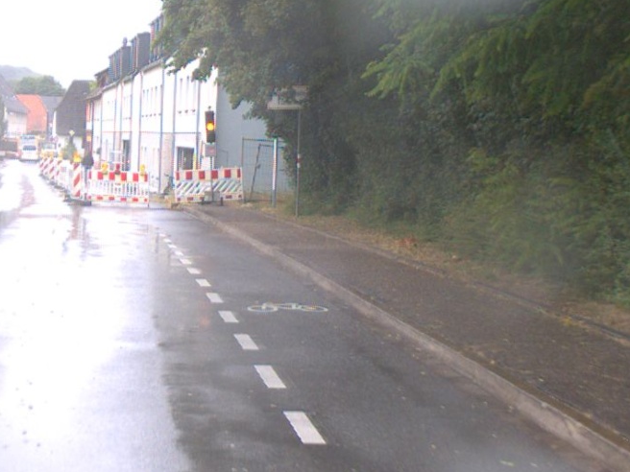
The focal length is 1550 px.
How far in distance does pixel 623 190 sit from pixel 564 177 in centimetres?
304

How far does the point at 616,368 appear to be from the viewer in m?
10.5

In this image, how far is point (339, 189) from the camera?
124 feet

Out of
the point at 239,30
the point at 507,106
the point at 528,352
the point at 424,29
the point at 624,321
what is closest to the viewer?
the point at 528,352

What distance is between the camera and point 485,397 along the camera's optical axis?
398 inches

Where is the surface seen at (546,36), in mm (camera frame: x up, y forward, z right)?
(1689, 13876, 2050)

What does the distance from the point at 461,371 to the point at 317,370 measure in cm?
102

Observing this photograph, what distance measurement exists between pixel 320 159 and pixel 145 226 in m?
11.5

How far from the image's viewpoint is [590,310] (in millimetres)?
14212

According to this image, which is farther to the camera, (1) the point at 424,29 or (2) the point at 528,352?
(1) the point at 424,29

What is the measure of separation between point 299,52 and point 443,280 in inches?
655

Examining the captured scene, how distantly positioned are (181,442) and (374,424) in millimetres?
1301

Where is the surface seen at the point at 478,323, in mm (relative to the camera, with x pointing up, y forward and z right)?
(-709, 13465, 1391)

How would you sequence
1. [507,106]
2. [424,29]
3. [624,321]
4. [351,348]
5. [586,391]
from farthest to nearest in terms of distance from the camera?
[507,106] → [424,29] → [624,321] → [351,348] → [586,391]

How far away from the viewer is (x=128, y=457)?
308 inches

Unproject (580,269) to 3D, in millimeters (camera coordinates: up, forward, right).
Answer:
(-296, 15447, 2579)

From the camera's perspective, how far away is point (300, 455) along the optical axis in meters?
8.01

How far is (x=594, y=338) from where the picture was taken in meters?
12.4

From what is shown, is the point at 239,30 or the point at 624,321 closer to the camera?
the point at 624,321

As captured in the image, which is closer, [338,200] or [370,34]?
[370,34]

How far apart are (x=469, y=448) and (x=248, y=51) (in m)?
24.7

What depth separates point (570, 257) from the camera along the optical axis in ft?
50.4

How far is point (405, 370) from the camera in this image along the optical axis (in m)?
11.3
